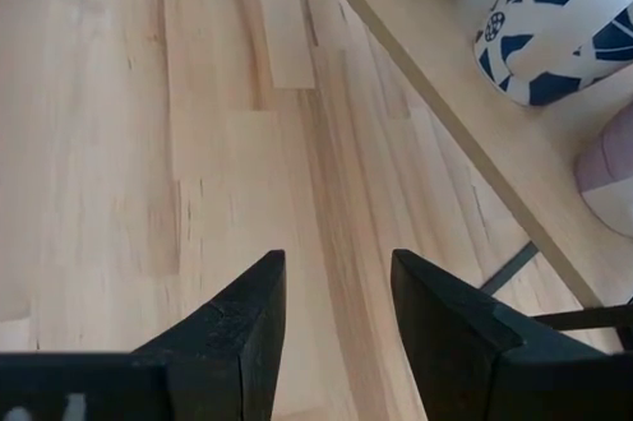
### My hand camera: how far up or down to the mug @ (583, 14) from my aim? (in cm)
6.6 up

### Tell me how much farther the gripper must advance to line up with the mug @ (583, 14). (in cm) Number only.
8.8

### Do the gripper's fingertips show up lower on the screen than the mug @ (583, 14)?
yes

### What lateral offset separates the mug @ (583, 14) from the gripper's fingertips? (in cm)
10.4 right

